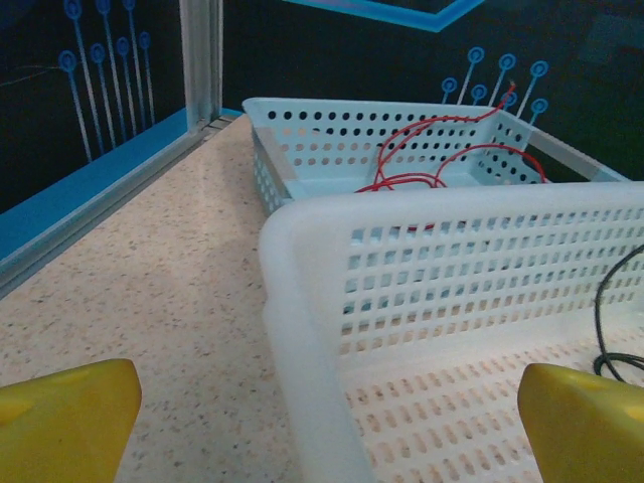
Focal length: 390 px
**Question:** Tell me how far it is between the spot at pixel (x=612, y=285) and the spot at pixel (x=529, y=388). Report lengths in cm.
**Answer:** Approx. 24.9 centimeters

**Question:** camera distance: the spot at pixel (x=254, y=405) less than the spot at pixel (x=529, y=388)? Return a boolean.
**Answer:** False

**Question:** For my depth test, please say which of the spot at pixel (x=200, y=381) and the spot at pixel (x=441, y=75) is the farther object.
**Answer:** The spot at pixel (x=441, y=75)

